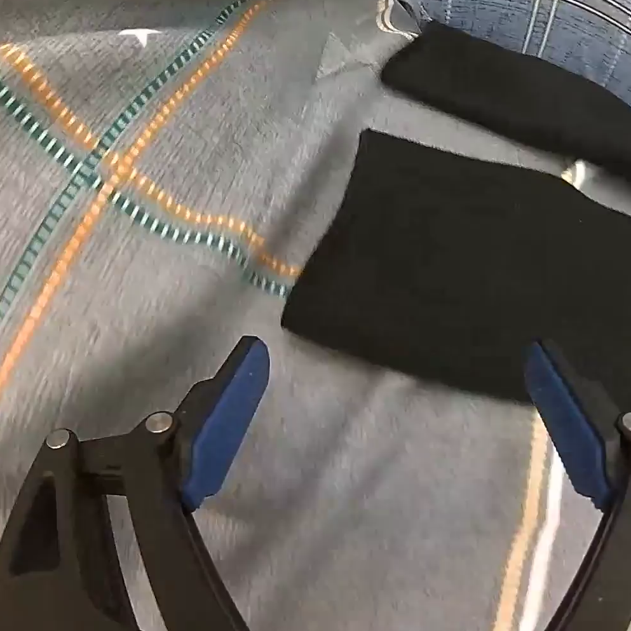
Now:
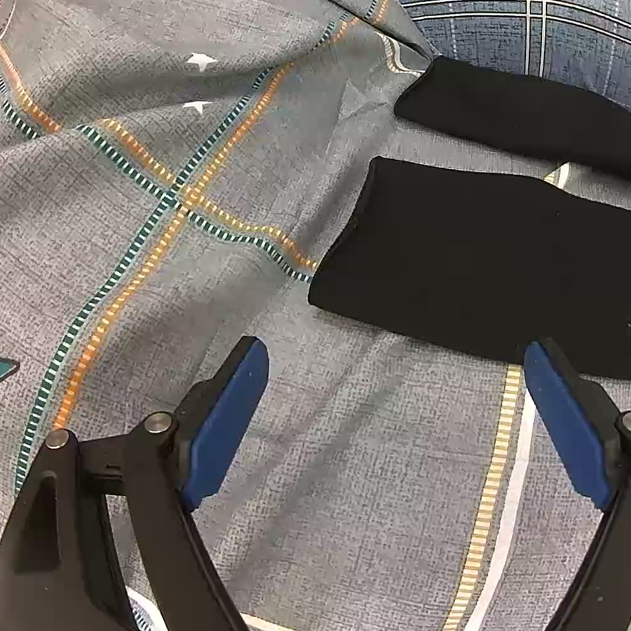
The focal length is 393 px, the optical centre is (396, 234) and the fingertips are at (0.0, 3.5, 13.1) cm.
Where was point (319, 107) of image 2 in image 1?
[297, 58]
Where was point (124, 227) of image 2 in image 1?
[18, 218]
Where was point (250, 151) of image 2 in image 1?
[205, 106]
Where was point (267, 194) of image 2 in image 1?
[225, 169]
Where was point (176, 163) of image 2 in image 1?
[100, 118]
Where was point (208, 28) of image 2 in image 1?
out of view
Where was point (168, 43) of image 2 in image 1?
out of view
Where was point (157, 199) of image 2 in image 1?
[68, 173]
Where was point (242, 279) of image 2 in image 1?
[190, 300]
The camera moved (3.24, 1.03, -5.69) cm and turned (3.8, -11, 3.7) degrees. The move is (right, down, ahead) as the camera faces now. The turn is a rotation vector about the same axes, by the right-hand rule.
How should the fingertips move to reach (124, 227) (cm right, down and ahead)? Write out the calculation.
In image 1: (18, 218)
Lens distortion: large, but it mostly cancels out here
Without the rotation = (18, 218) rotated by (-3.8, 11, -3.7) degrees = (142, 263)
Parallax in y = 263 − 227 = 36 px
Pixels from centre = 263 − 234 = 29 px
Depth = (focal length × move down − pixels from centre × move ahead) ÷ parallax = (393 × 1.03 − 29 × (-5.69)) ÷ 36 = (404.79 − (-165.01)) ÷ 36 = 569.8 ÷ 36 = 15.8 cm
Right of the camera ≈ -13.3 cm
Down from the camera ≈ -0.3 cm
From the fingertips = (right, down, depth) − fingertips = (-13.3, -0.3, 15.8) − (0.0, 3.5, 13.1) = (-13.3, -3.8, 2.7) cm
Is that point where the fingertips would close? no
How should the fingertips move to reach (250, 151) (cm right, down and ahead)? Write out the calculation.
In image 1: (205, 106)
Lens distortion: too large to triangulate
Estimated depth ≈ 20.6 cm
Right of the camera ≈ -8.2 cm
Down from the camera ≈ -4.6 cm
From the fingertips = (right, down, depth) − fingertips = (-8.2, -4.6, 20.6) − (0.0, 3.5, 13.1) = (-8.2, -8.1, 7.5) cm
Is that point where the fingertips would close? no
